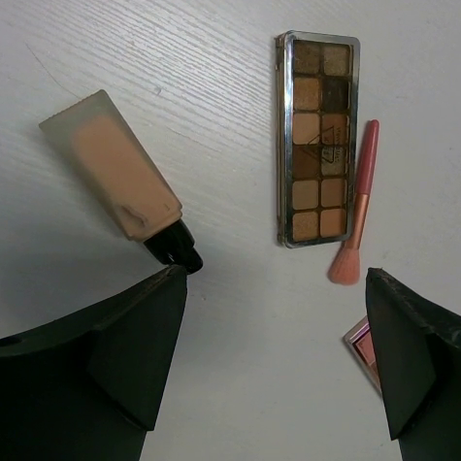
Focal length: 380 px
From the camera's view, is the claim 'the frosted beige bottle at pixel (91, 131) is not right of the brown palette at pixel (319, 63)' mistaken?
A: yes
B: no
B
From the camera's view, to catch the frosted beige bottle at pixel (91, 131) before it topples sideways into the brown palette at pixel (319, 63), put the support on its left or right side?
A: right
B: left
A
